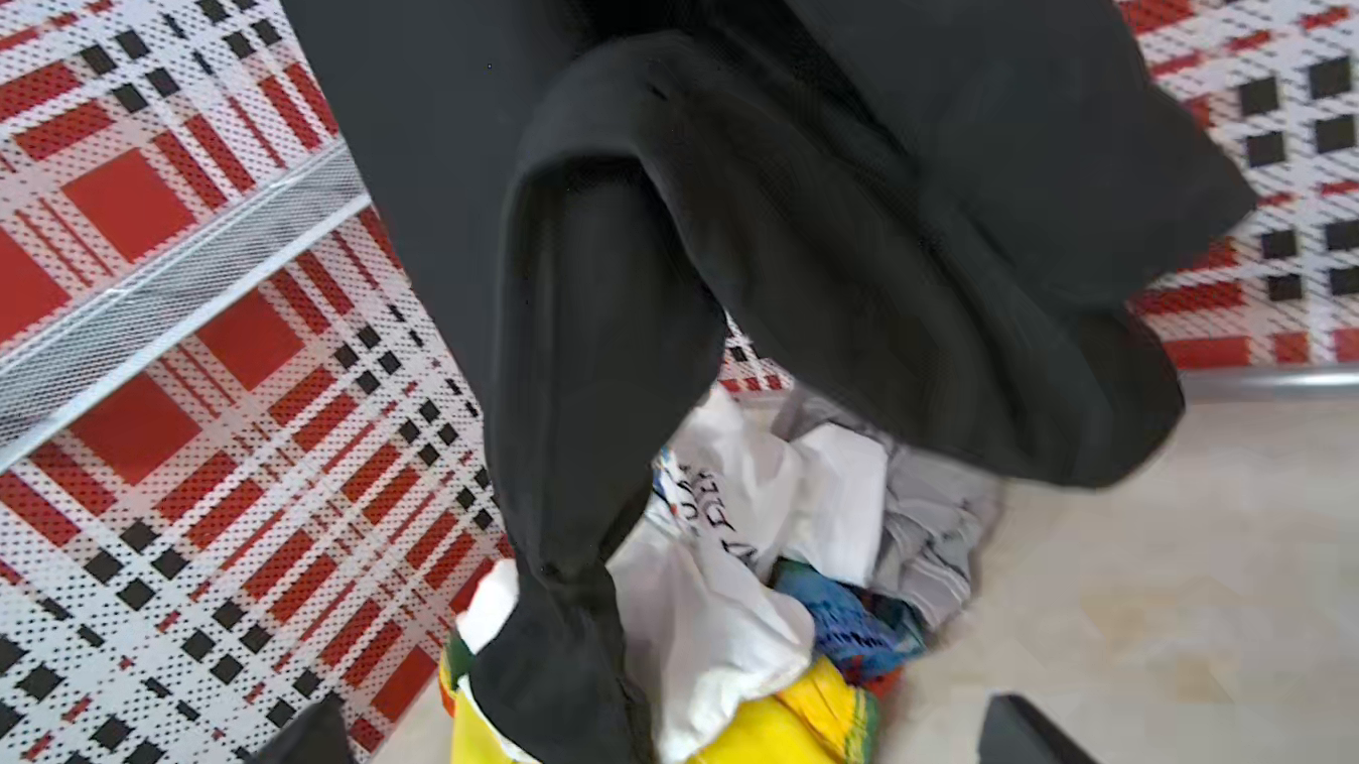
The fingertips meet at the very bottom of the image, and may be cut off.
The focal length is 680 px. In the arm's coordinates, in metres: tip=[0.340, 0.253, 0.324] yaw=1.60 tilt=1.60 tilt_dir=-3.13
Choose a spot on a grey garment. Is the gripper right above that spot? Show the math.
Grey garment: at (939, 496)
Where the gripper would land: below the picture
Gap right in the picture: about 0.074 m
Gap up in the picture: about 0.302 m
Picture right, in the arm's axes = (cos(yaw), sin(yaw)) = (cos(1.60), sin(1.60)) = (-0.029, 1.000)
Picture up, in the arm's axes = (-sin(yaw), cos(yaw)) = (-1.000, -0.029)
Move = gap right * picture right + gap up * picture up = 0.074 * (-0.029, 1.000) + 0.302 * (-1.000, -0.029) = (-0.304, 0.065) m
Goal = tip + move = (0.340, 0.253) + (-0.304, 0.065) = (0.036, 0.318) m
Length of the move = sqrt((-0.304)^2 + 0.065^2) = 0.311 m
Lined up (within 0.02 m)? 0.311 >= 0.02, so no
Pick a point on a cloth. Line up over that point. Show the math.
Cloth: at (865, 627)
Where the gripper would land: below the picture
Gap right in the picture: about 0.002 m
Gap up in the picture: about 0.221 m
Picture right, in the arm's axes = (cos(yaw), sin(yaw)) = (cos(1.60), sin(1.60)) = (-0.029, 1.000)
Picture up, in the arm's axes = (-sin(yaw), cos(yaw)) = (-1.000, -0.029)
Move = gap right * picture right + gap up * picture up = 0.002 * (-0.029, 1.000) + 0.221 * (-1.000, -0.029) = (-0.221, -0.004) m
Goal = tip + move = (0.340, 0.253) + (-0.221, -0.004) = (0.119, 0.249) m
Length of the move = sqrt((-0.221)^2 + (-0.004)^2) = 0.221 m
Already lined up (within 0.02 m)? 0.221 >= 0.02, so no
